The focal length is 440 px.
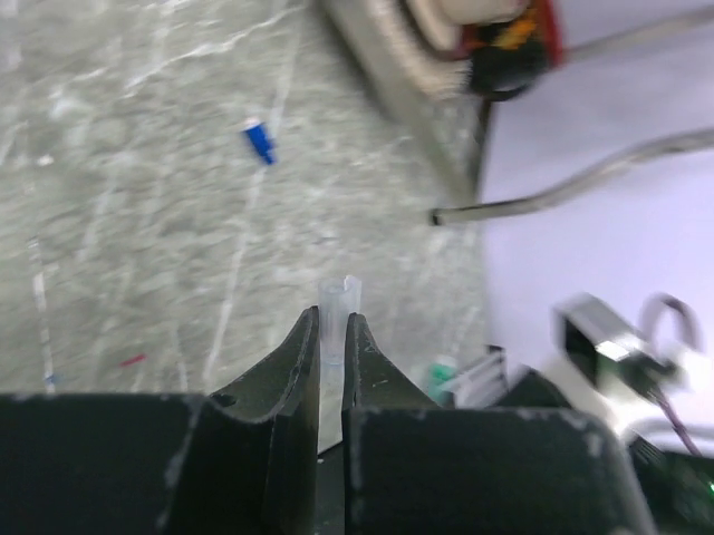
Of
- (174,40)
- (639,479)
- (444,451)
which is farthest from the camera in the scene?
(174,40)

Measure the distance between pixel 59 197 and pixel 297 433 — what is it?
10.21 inches

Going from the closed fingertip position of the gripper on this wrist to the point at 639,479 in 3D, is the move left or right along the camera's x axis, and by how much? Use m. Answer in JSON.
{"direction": "right", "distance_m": 0.178}

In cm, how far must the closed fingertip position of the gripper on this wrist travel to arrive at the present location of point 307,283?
25.6

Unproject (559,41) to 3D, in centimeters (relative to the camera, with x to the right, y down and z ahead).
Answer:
(26.3, -29.5, 55.7)

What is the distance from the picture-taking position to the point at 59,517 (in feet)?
0.09

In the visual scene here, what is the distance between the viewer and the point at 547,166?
67.5 centimetres

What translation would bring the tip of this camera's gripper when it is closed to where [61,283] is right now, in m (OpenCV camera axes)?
(-0.165, -0.010, 0.102)

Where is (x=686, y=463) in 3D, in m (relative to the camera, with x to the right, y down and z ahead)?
(0.196, 0.114, 0.256)

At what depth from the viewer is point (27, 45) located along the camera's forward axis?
0.24 meters

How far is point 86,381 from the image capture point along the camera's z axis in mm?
262

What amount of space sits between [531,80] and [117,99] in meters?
0.46

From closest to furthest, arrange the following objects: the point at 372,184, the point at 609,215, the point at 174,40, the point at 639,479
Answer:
1. the point at 639,479
2. the point at 174,40
3. the point at 372,184
4. the point at 609,215

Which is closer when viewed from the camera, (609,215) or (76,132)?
(76,132)

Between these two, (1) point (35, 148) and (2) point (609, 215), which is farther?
(2) point (609, 215)

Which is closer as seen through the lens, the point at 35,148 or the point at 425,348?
the point at 35,148

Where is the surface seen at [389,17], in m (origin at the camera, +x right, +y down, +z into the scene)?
(0.033, -0.243, 0.416)

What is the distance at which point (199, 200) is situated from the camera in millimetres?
319

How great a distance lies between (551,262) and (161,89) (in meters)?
0.60

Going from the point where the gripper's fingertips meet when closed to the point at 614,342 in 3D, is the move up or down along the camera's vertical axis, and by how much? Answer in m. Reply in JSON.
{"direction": "down", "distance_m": 0.020}

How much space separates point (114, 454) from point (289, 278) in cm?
35.8

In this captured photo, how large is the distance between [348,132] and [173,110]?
0.623 ft

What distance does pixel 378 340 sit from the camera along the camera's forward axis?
48.5 centimetres

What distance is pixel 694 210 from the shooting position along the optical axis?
0.57m

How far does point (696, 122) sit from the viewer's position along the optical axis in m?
0.56

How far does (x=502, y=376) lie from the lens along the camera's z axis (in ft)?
2.47

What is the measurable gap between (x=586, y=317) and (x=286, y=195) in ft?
0.83
